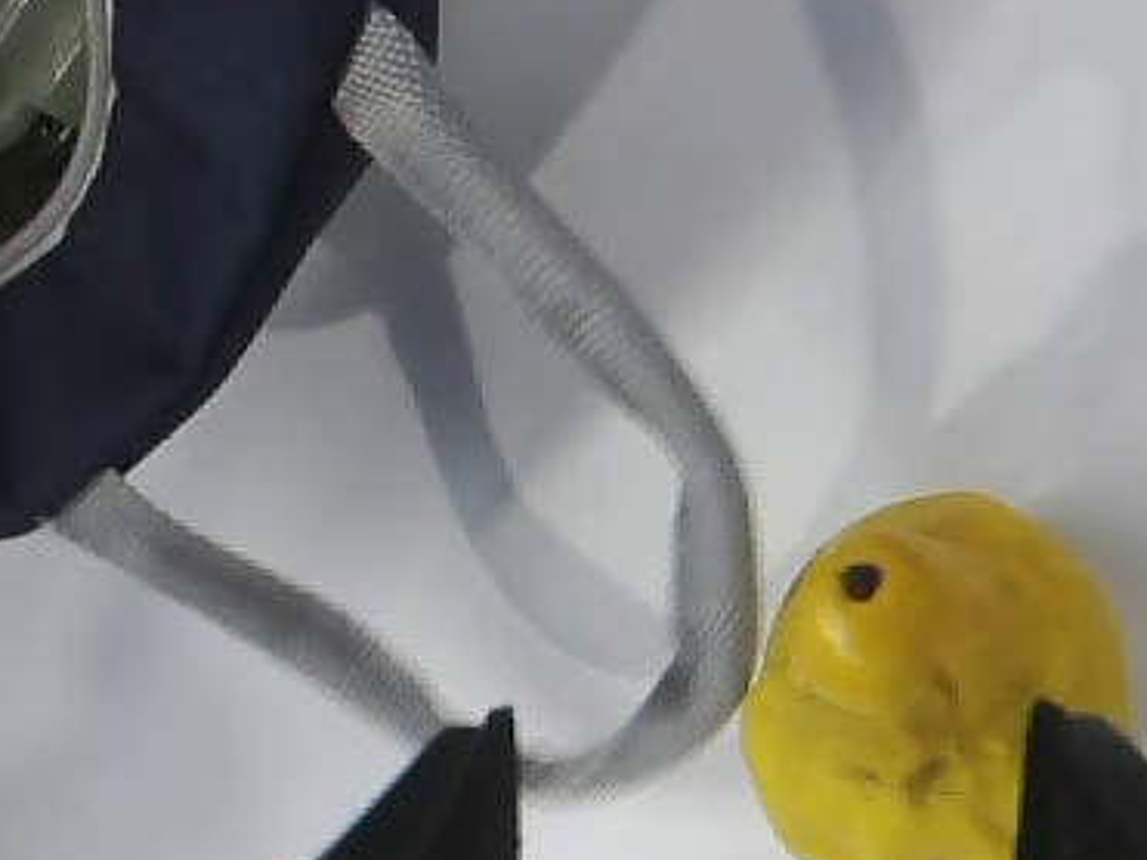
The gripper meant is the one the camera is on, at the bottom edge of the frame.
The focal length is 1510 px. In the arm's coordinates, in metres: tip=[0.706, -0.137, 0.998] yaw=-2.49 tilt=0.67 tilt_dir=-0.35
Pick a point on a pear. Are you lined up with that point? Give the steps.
Pear: at (938, 697)
Where the gripper would land if lowered straight down: (1129, 738)
Offset right in the picture: about -0.019 m
Offset up in the picture: about 0.008 m
Picture right, in the arm's axes = (cos(yaw), sin(yaw)) = (cos(-2.49), sin(-2.49)) = (-0.795, -0.606)
Picture up, in the arm's axes = (-sin(yaw), cos(yaw)) = (0.606, -0.795)
Move = offset right * picture right + offset up * picture up = -0.019 * (-0.795, -0.606) + 0.008 * (0.606, -0.795) = (0.020, 0.005) m
New position = tip + move = (0.706, -0.137) + (0.020, 0.005) = (0.726, -0.132) m
Distance to move = sqrt(0.020^2 + 0.005^2) = 0.021 m
Lined up (within 0.02 m)? 0.021 >= 0.02, so no
